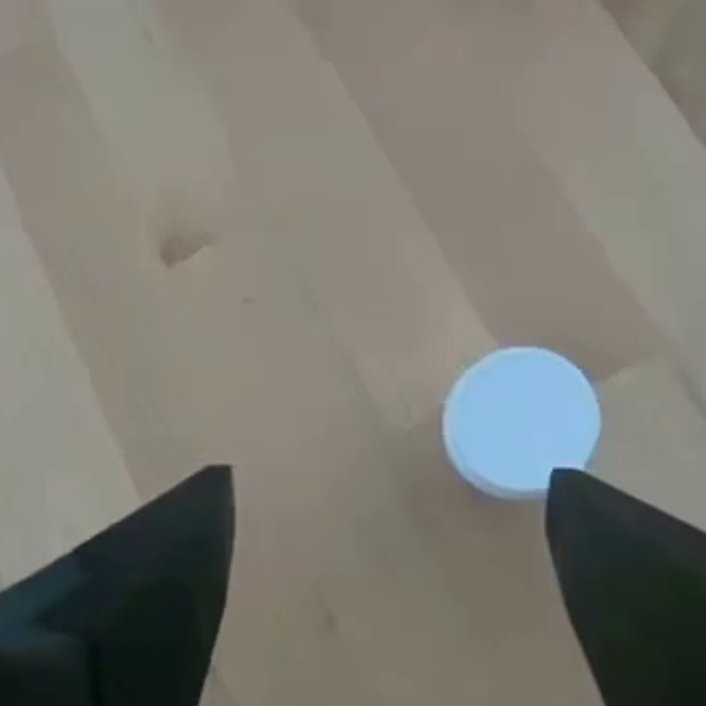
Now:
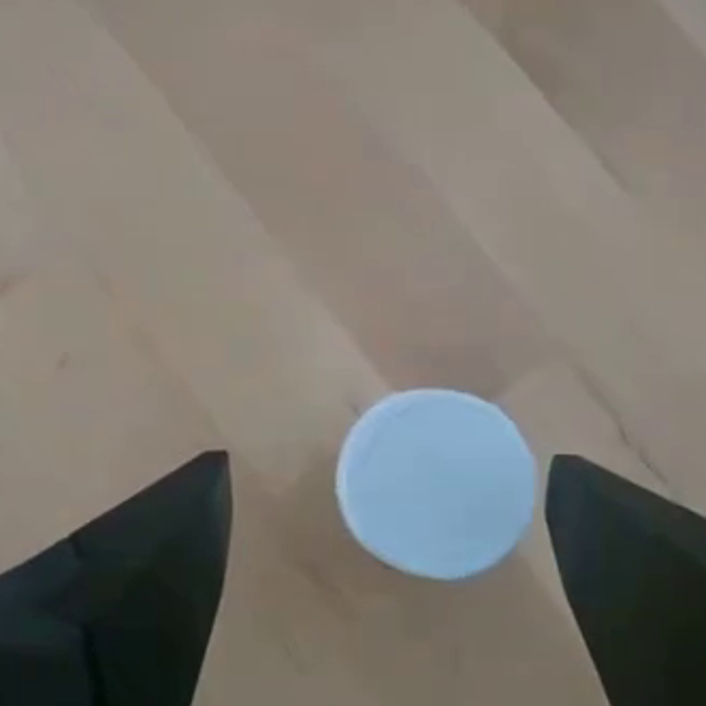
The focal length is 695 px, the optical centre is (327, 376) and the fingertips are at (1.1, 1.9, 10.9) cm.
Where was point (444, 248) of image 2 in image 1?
[570, 246]
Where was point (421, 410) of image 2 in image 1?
[516, 363]
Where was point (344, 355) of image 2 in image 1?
[469, 327]
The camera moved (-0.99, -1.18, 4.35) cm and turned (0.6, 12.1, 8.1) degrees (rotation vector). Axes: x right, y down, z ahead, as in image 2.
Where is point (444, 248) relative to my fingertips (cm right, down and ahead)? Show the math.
Match in image 1: (570, 246)
Lens distortion: small
Corrected for the turn = (570, 246) rotated by (-0.6, -12.1, -8.1) degrees = (396, 238)
Disparity in x = 396 - 444 = -48 px
Pixels from centre = 396 - 327 = 69 px
Depth = (focal length · move right - pixels from centre · move ahead) / disparity = (695 · (-0.99) - 69 · 4.35) / (-48) = (-688.05 - 300.15) / (-48) = -988.2 / (-48) = 20.6 cm
Right of the camera = (x - centre x) · depth / focal length = (444 - 327) · 20.6 / 695 = 3.5 cm
Down from the camera = (y - centre y) · depth / focal length = (248 - 376) · 20.6 / 695 = -3.8 cm
Offset = (right, down, depth) - fingertips = (3.5, -3.8, 20.6) - (1.1, 1.9, 10.9) = (2.4, -5.7, 9.7) cm
Would the fingertips close on that exact spot? no
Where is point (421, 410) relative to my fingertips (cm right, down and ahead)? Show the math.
Match in image 1: (516, 363)
Lens distortion: small
Corrected for the turn = (516, 363) rotated by (-0.6, -12.1, -8.1) degrees = (362, 355)
Disparity in x = 362 - 421 = -59 px
Pixels from centre = 362 - 327 = 35 px
Depth = (focal length · move right - pixels from centre · move ahead) / disparity = (695 · (-0.99) - 35 · 4.35) / (-59) = (-688.05 - 152.25) / (-59) = -840.3 / (-59) = 14.2 cm
Right of the camera = (x - centre x) · depth / focal length = (421 - 327) · 14.2 / 695 = 1.9 cm
Down from the camera = (y - centre y) · depth / focal length = (410 - 376) · 14.2 / 695 = 0.7 cm
Offset = (right, down, depth) - fingertips = (1.9, 0.7, 14.2) - (1.1, 1.9, 10.9) = (0.8, -1.2, 3.3) cm
Would the fingertips close on that exact spot? no
